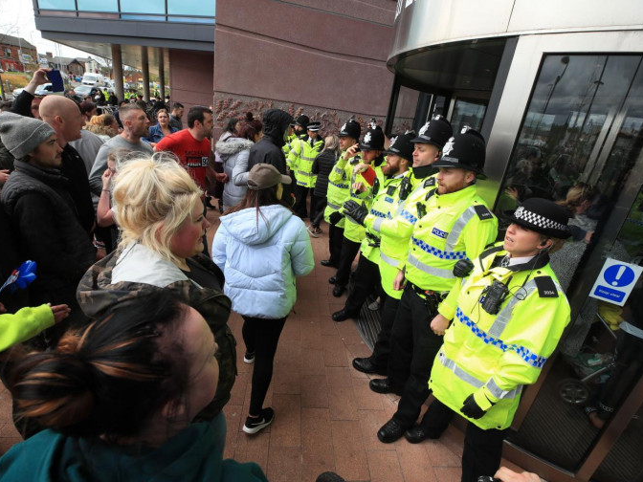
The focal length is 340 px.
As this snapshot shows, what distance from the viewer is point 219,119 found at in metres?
7.80

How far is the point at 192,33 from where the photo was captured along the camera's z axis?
1263cm

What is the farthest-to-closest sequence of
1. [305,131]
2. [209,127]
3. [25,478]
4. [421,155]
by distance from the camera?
[305,131] > [209,127] > [421,155] > [25,478]

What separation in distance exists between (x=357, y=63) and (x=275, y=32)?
2.08 m

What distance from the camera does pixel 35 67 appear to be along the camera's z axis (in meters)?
38.9

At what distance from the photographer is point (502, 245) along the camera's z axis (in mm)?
1933

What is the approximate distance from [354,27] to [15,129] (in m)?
7.76

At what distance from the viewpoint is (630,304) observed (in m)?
2.00

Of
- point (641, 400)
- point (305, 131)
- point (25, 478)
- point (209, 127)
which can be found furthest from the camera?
point (305, 131)

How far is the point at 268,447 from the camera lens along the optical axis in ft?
7.75

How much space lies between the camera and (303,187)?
6.82 meters

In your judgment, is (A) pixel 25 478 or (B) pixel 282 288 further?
(B) pixel 282 288

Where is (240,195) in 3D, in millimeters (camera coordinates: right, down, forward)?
(-1004, -563, 4183)

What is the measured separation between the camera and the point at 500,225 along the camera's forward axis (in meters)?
2.40

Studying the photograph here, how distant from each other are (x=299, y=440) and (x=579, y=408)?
6.35ft

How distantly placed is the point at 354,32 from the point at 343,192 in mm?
5515

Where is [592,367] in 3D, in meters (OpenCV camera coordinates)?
(1.77, 0.83, 2.22)

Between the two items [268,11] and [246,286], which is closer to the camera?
[246,286]

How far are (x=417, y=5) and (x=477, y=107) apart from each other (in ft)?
12.3

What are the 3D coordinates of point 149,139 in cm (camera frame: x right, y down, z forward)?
(-361, -214, 707)

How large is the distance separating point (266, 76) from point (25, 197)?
682cm

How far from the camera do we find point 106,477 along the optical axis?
0.74m

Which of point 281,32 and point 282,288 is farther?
point 281,32
